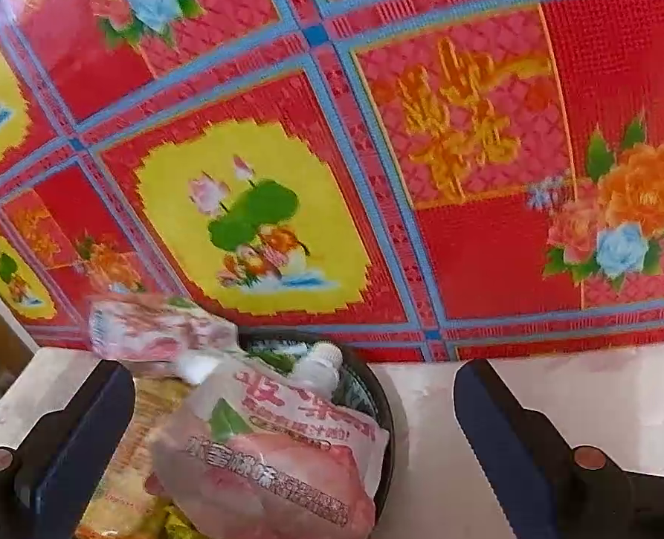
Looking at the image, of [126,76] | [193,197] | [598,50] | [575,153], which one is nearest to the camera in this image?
[598,50]

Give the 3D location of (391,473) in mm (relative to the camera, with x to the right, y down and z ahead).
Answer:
(23, 77, 160)

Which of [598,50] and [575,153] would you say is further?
[575,153]

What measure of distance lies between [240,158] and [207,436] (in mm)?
113

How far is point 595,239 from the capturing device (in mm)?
156

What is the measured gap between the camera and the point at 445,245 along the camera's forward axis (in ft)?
0.597

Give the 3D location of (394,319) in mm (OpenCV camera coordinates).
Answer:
(30, 24, 220)

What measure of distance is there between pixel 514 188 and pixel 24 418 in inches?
14.66

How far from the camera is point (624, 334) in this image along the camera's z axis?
0.589ft

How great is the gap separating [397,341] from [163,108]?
157 mm

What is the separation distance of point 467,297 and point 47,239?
0.913ft

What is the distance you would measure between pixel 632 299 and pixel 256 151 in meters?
0.173

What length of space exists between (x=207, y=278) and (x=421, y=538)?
6.75 inches

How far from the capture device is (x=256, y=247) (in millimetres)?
217

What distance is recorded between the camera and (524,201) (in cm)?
15.7

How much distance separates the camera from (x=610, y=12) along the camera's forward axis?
102mm

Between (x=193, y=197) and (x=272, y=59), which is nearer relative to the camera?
(x=272, y=59)

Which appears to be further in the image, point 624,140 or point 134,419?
point 134,419

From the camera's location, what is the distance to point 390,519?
6.21 inches

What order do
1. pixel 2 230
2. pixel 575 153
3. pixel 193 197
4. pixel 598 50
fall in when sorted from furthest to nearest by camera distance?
pixel 2 230
pixel 193 197
pixel 575 153
pixel 598 50

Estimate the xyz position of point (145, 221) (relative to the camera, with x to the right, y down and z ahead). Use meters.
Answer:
(-0.100, -0.025, 0.231)

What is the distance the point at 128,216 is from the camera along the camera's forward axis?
234mm

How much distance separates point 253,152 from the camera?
0.180 m
